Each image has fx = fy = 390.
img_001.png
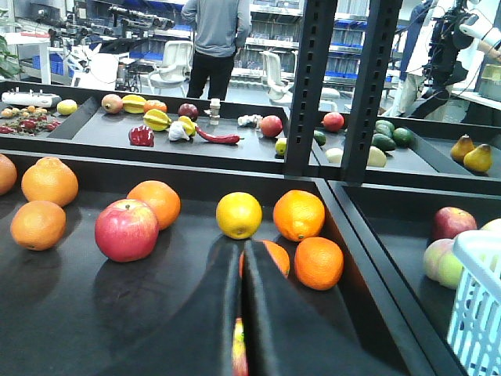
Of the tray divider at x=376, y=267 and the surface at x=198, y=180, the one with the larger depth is the surface at x=198, y=180.
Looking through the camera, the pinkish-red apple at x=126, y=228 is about 22.4in away.
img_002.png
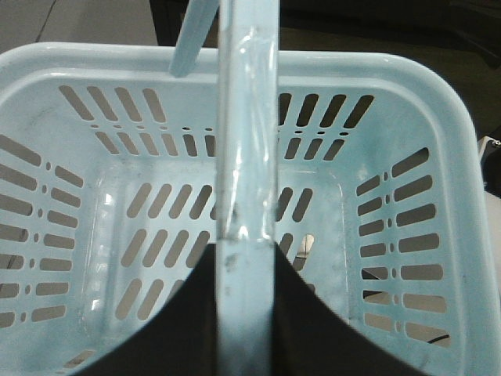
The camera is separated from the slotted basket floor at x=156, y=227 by 13.1in.
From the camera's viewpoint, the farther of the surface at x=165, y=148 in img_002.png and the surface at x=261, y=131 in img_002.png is the surface at x=165, y=148 in img_002.png.
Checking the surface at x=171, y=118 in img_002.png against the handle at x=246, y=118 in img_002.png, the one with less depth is the handle at x=246, y=118 in img_002.png.
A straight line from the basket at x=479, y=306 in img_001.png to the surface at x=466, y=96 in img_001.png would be 106.9in long.
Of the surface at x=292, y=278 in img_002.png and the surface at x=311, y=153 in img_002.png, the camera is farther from the surface at x=311, y=153 in img_002.png.
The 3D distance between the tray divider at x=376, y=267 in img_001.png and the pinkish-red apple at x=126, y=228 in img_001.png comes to 14.1in.
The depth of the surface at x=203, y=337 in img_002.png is 2.7in.
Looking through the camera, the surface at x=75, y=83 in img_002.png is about 9.1in away.
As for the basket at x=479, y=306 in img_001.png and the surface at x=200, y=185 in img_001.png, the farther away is the surface at x=200, y=185 in img_001.png.
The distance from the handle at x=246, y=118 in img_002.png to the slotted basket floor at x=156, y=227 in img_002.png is 10.2in.
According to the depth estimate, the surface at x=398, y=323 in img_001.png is 17.1in from the camera.
